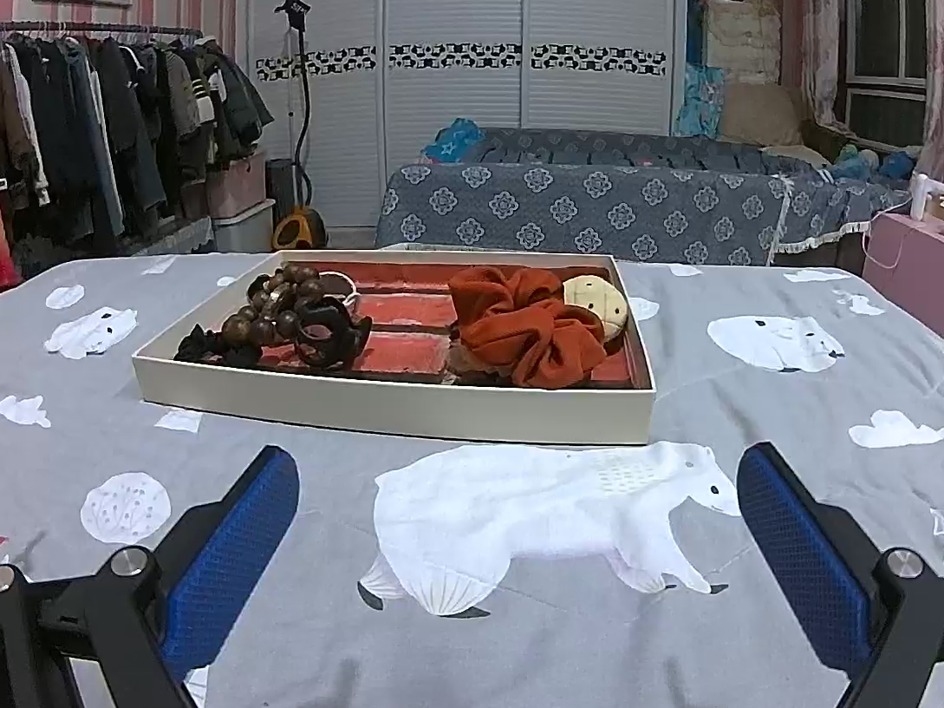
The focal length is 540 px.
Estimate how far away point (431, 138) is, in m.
3.450
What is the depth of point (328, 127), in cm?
340.1
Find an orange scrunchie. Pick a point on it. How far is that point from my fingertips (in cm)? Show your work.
Where the fingertips would meet: at (516, 448), depth ≈ 12.9 cm
Orange scrunchie: at (515, 322), depth ≈ 29.1 cm
Ahead = object depth − fingertip depth = 29.1 − 12.9 = 16.2 cm
Right of the fingertips ≈ 0.1 cm
Down from the fingertips ≈ -2.5 cm
Distance = √(ahead² + right² + down²) = √(16.2² + 0.1² + (-2.5)²) = 16.4 cm
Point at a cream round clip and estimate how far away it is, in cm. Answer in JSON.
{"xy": [588, 291], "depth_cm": 37.8}
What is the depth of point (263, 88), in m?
3.275
